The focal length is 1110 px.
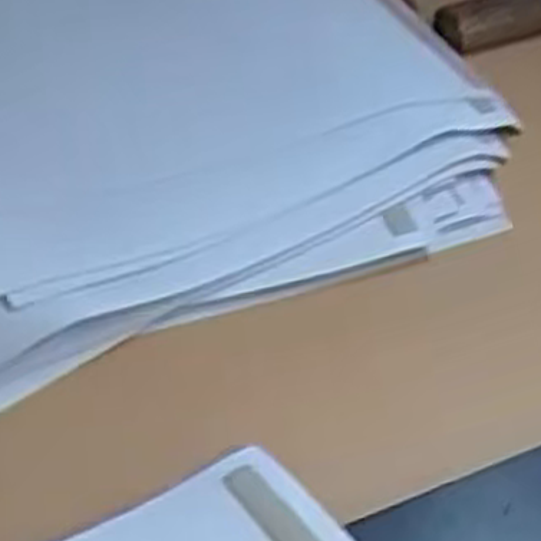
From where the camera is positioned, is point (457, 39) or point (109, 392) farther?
point (457, 39)

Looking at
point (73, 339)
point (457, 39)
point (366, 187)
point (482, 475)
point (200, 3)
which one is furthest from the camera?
point (200, 3)

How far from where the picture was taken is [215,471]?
0.43 m

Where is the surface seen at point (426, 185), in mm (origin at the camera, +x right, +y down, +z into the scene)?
(77, -41, 539)

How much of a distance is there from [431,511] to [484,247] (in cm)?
16.8

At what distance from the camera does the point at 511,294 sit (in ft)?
1.81

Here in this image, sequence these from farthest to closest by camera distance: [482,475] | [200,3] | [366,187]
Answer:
1. [200,3]
2. [366,187]
3. [482,475]

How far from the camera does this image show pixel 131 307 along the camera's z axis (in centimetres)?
47.5

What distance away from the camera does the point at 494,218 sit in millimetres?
550

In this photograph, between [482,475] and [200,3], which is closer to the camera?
[482,475]

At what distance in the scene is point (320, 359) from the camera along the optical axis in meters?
0.54

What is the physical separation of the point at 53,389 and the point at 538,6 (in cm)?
36.4

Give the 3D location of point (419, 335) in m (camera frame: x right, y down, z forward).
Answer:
(0.074, 0.032, 0.549)

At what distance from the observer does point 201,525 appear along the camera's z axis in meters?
0.41

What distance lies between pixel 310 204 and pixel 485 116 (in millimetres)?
112

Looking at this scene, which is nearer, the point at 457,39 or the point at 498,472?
the point at 498,472

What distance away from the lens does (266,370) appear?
0.53 m

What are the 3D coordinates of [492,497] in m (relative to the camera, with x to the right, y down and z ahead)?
(0.084, 0.086, 0.416)

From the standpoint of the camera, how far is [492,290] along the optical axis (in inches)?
21.65

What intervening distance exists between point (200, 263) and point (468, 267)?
5.41 inches

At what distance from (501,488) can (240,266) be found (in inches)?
6.07

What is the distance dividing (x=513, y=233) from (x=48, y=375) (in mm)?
233

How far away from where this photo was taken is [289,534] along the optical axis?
0.40 meters
